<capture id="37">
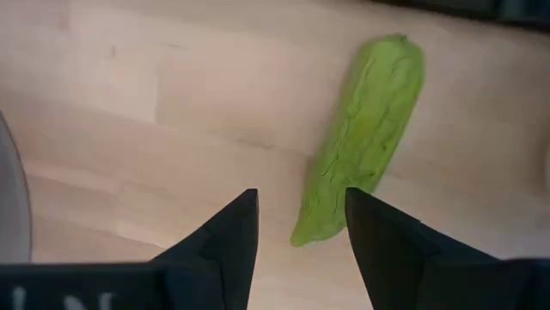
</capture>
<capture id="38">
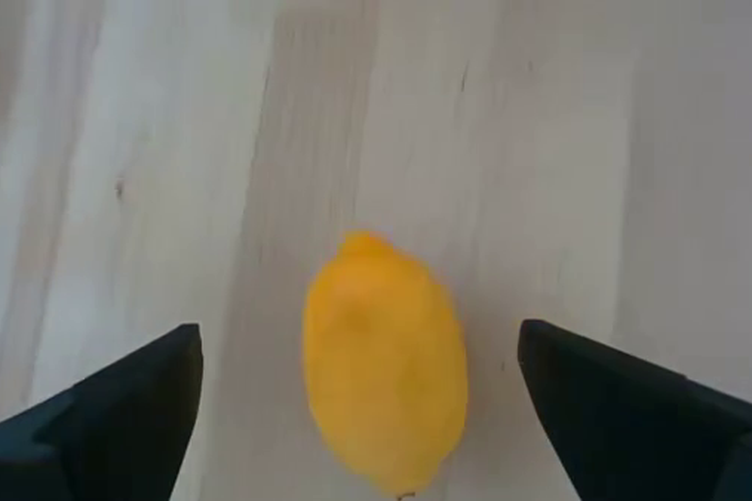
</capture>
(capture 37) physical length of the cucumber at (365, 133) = 11.9cm
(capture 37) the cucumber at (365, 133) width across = 3.6cm
